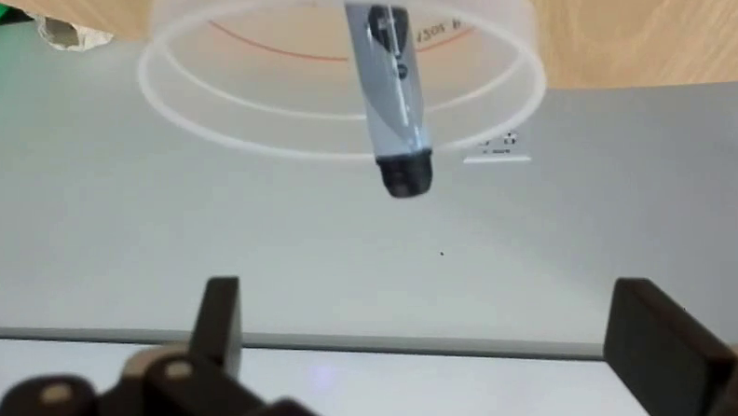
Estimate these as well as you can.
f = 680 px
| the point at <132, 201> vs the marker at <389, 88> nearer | The marker at <389, 88>. |
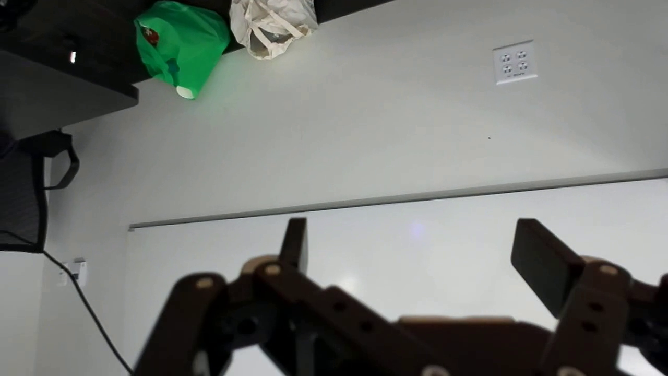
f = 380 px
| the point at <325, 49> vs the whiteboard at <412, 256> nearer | The whiteboard at <412, 256>. |
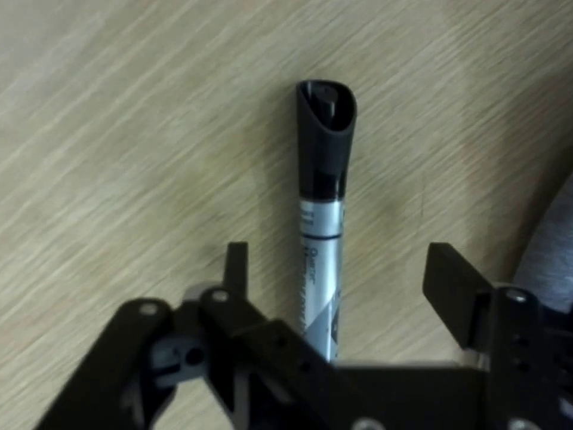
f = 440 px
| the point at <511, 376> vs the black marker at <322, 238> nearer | The point at <511, 376>. |
